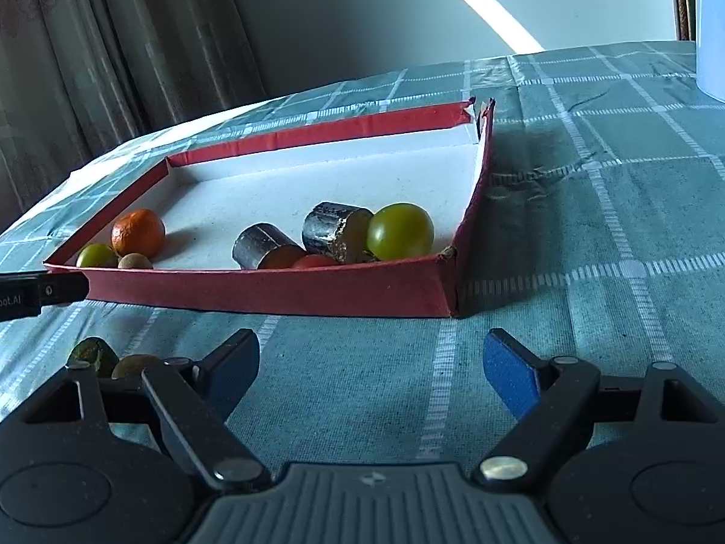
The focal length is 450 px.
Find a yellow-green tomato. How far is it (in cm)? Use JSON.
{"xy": [401, 230], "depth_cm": 21.8}
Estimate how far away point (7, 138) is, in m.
0.743
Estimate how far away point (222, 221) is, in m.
0.339
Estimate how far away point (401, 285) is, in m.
0.190
